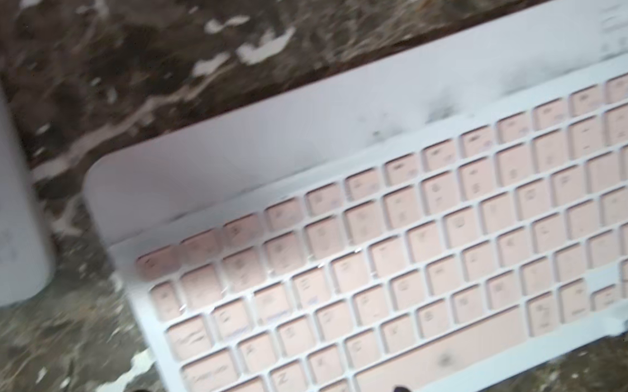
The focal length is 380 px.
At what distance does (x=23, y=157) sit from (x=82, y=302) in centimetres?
5.5

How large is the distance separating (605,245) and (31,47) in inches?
10.00

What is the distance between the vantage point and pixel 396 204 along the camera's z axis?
0.535ft

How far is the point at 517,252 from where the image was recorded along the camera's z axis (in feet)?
0.602

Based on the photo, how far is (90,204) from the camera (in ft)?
0.426

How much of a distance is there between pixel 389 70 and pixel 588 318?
0.153 meters

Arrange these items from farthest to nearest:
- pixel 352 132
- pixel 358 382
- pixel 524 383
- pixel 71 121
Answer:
pixel 524 383 > pixel 358 382 > pixel 352 132 > pixel 71 121

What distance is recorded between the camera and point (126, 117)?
12.8cm

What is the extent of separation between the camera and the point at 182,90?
13.2 centimetres

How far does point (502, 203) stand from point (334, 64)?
94mm

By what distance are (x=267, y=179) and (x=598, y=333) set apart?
18.2cm

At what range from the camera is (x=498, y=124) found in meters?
0.169

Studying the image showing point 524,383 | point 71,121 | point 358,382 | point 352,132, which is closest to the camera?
point 71,121

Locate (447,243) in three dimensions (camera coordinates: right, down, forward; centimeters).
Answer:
(5.7, 1.9, 17.3)

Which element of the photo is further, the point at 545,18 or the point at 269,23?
the point at 545,18

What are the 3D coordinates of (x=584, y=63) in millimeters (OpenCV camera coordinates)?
(112, -52, 175)

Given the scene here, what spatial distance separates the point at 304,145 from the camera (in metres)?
0.148

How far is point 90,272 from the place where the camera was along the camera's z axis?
0.441ft

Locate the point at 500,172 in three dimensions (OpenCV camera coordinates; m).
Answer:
(0.079, -0.009, 0.174)

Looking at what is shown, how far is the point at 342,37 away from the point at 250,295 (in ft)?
0.333

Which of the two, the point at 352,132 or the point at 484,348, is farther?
the point at 484,348

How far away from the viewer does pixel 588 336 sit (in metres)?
0.204

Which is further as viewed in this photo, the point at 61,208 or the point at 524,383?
the point at 524,383
